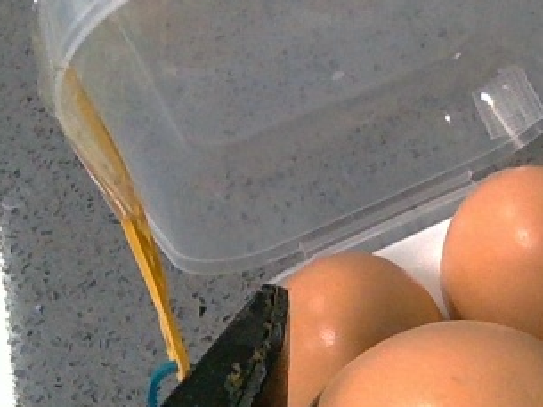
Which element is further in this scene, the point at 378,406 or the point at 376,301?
the point at 376,301

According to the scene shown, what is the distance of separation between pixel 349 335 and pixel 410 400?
0.060 meters

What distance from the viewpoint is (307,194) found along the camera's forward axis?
0.227 meters

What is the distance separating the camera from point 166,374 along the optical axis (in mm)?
208

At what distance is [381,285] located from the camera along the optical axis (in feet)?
0.478

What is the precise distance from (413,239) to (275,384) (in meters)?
0.095

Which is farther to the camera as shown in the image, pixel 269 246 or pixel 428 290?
pixel 269 246

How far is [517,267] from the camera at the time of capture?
142mm

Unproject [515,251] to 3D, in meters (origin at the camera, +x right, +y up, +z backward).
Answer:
(0.050, -0.010, -0.143)

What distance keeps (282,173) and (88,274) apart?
6.9cm

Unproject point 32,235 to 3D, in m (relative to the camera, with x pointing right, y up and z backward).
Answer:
(-0.078, -0.010, -0.249)

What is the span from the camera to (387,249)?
0.173 metres

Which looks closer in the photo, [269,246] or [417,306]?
[417,306]

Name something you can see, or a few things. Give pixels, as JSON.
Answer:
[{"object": "open box", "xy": [362, 18]}]

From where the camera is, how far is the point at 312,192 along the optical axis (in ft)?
0.744

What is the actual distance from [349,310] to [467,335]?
5.6 centimetres

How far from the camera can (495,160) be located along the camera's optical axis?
22.4cm

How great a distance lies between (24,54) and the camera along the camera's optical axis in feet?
1.015
